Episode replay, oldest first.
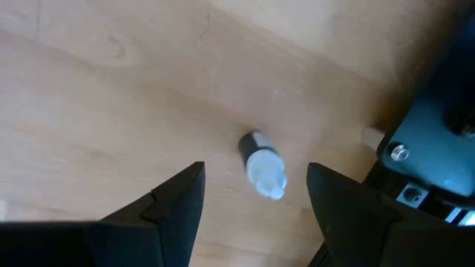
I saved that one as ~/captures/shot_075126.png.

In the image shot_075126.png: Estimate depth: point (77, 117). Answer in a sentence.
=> The z-distance from the camera to point (77, 117) is 12.6 centimetres.
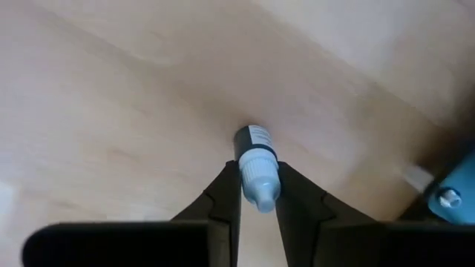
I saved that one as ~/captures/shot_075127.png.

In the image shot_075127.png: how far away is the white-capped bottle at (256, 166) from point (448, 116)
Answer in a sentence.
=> As the crow flies, point (448, 116) to the white-capped bottle at (256, 166) is 11.3 centimetres.
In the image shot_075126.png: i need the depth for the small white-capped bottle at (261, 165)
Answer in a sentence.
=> Relative to the camera, the small white-capped bottle at (261, 165) sits at a depth of 11.4 centimetres.
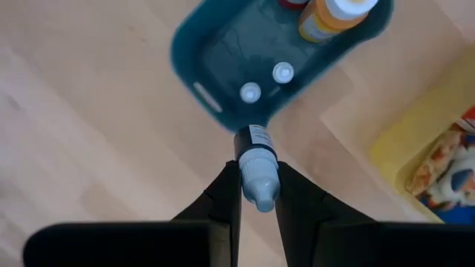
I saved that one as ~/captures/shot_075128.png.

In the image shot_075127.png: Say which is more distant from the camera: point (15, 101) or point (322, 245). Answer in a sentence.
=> For point (15, 101) versus point (322, 245), the deeper object is point (15, 101).
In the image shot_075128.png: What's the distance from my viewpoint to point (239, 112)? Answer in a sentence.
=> Seen from the camera, point (239, 112) lies at a depth of 22.4 centimetres.
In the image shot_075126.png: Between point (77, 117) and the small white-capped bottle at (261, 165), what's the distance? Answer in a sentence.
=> The estimated distance from the small white-capped bottle at (261, 165) to point (77, 117) is 9.9 centimetres.
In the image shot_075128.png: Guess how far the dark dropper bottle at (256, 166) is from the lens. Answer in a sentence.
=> The distance from the camera to the dark dropper bottle at (256, 166) is 9.4 centimetres.
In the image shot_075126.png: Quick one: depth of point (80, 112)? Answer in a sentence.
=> Relative to the camera, point (80, 112) sits at a depth of 12.5 centimetres.
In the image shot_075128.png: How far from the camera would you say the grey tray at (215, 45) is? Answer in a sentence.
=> Relative to the camera, the grey tray at (215, 45) sits at a depth of 23.7 centimetres.
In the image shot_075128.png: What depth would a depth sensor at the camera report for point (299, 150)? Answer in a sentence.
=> Seen from the camera, point (299, 150) lies at a depth of 25.6 centimetres.
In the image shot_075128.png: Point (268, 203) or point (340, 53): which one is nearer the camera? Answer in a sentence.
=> Checking point (268, 203) against point (340, 53), the one with less depth is point (268, 203).
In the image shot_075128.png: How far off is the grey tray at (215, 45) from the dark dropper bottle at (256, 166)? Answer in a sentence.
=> As the crow flies, the dark dropper bottle at (256, 166) to the grey tray at (215, 45) is 17.7 centimetres.
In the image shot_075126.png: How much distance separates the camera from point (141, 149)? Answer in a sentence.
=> The range from the camera to point (141, 149) is 13.7 centimetres.
